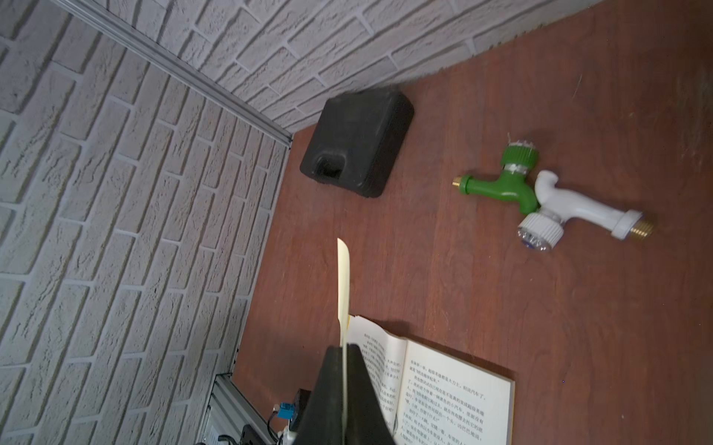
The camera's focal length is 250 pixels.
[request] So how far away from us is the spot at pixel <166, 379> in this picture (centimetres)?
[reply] About 65.0 centimetres from the camera.
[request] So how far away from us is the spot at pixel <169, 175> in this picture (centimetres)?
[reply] About 65.9 centimetres from the camera.
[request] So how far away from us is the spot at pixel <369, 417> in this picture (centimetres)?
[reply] About 6.2 centimetres from the camera.
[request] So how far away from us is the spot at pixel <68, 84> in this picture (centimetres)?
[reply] About 53.6 centimetres from the camera.
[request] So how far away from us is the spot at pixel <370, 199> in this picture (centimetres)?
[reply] About 52.3 centimetres from the camera.
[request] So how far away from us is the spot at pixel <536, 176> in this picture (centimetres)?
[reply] About 32.6 centimetres from the camera.
